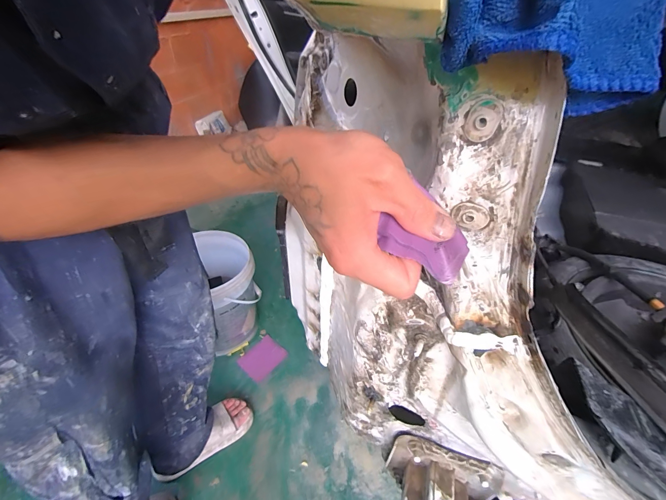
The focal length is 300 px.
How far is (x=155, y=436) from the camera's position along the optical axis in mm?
678

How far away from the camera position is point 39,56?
0.442ft

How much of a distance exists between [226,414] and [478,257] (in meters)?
0.880

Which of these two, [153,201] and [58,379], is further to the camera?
[58,379]

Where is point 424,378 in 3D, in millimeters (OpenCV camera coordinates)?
(91, 128, 300)

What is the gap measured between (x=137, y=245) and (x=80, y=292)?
0.081 m

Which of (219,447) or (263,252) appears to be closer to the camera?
(219,447)

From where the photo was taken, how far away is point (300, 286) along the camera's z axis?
18.09 inches

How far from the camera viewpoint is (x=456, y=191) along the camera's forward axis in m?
0.187

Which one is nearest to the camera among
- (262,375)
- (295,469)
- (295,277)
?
(295,277)

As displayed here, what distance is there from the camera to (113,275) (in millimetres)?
372

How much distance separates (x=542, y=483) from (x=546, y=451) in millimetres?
54

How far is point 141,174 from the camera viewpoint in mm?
182

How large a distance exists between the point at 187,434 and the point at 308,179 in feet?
2.602

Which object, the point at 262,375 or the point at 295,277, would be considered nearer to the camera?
the point at 295,277

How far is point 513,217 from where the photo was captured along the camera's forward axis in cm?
18.0

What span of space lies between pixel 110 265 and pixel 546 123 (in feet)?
1.462

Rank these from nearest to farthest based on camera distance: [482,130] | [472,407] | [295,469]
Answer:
1. [482,130]
2. [472,407]
3. [295,469]

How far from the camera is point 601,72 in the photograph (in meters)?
0.128

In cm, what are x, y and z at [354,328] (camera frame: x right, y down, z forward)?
(2.4, 9.0, 34.2)

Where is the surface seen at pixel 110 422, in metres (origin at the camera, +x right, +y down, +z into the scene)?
(-0.301, 0.234, 0.407)

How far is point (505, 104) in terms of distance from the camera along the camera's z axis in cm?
15.7

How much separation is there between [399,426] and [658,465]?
0.816 feet
